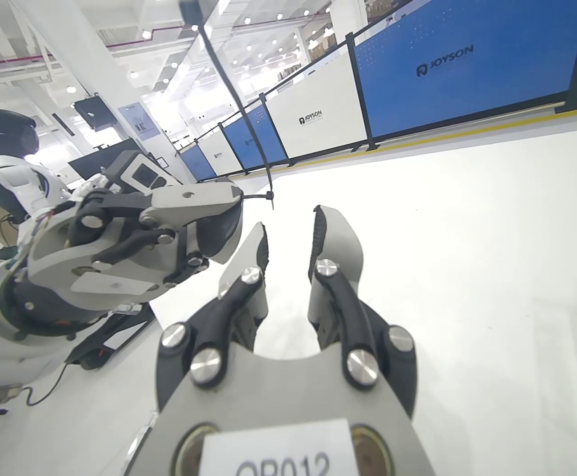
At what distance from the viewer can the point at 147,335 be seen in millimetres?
1405

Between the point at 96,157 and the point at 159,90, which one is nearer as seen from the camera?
the point at 96,157

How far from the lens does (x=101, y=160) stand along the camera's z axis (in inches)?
142.42

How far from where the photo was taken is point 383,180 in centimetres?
42.2

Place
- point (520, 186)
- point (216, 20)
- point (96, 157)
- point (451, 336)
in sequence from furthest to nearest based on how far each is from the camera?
1. point (216, 20)
2. point (96, 157)
3. point (520, 186)
4. point (451, 336)

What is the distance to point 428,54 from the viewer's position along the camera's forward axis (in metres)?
1.688

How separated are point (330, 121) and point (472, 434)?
2.839 m

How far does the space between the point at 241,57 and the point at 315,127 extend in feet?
16.179

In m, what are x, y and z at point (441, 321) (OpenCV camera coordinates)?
(0.134, 0.085, 0.182)

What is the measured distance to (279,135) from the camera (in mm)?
3147

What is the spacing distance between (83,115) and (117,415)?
19.581 feet

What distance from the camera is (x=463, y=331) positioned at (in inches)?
6.68

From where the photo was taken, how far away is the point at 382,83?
1.991m

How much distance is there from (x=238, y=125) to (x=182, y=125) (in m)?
3.374

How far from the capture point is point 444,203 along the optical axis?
0.304 metres

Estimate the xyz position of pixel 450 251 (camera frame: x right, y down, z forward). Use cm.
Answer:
(18.5, 2.9, 23.7)

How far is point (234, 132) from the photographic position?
362.3 centimetres

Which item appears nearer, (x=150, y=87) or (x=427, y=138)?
(x=427, y=138)

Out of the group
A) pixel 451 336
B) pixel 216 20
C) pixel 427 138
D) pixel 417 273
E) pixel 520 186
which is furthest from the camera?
pixel 216 20

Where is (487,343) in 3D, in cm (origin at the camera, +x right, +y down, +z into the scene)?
(15.1, 9.1, 15.7)

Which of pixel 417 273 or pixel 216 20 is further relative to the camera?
pixel 216 20

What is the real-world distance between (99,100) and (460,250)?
6584 millimetres

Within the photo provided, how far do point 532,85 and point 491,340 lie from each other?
2.328 meters
